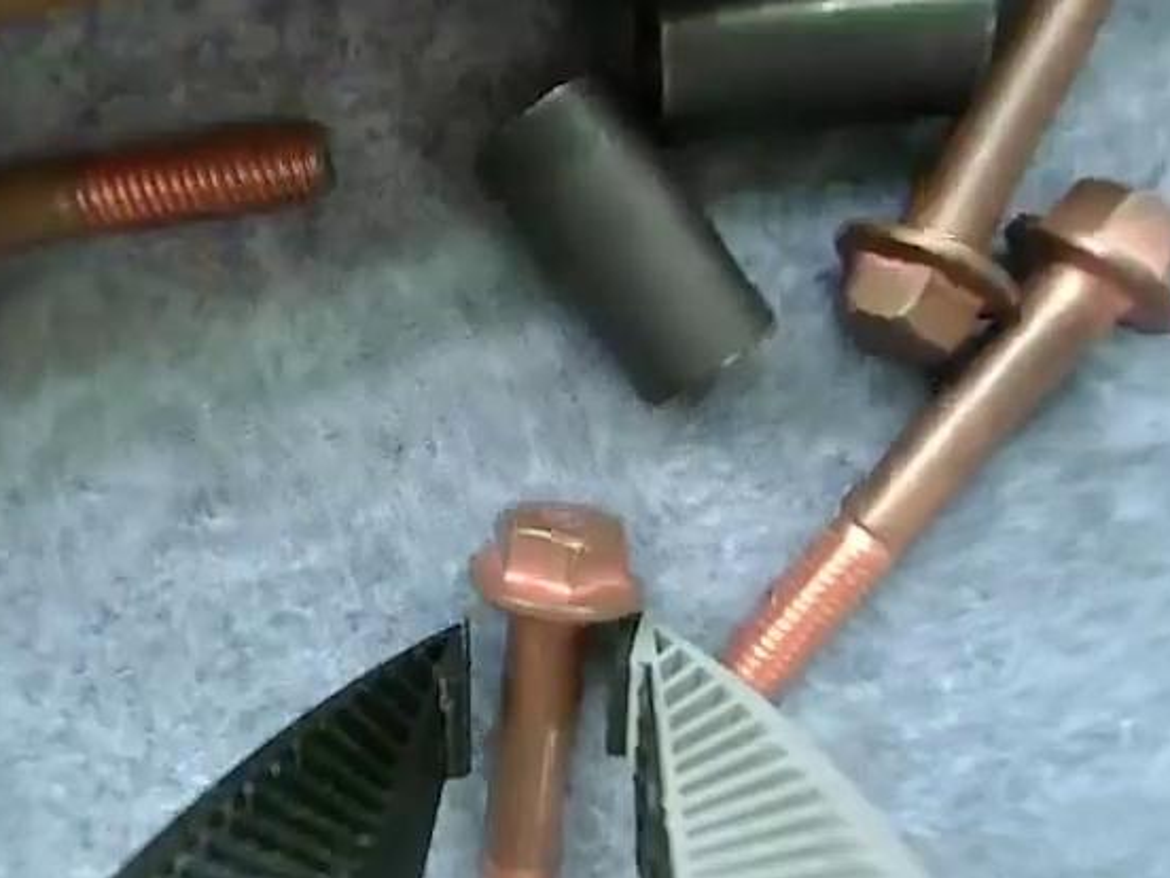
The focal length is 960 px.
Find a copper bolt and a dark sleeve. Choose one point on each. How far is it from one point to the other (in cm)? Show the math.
Copper bolt: pixel (543, 703), depth ≈ 11.0 cm
Dark sleeve: pixel (624, 238), depth ≈ 9.1 cm
Gap in the image plane ≈ 4.9 cm
Depth gap = 11.0 - 9.1 = 1.9 cm
Total distance = sqrt(gap in the image plane^2 + depth gap^2) = sqrt(4.9^2 + 1.9^2) = 5.3 cm
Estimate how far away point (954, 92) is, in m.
0.093
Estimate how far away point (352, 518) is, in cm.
11.5
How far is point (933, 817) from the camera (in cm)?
12.5
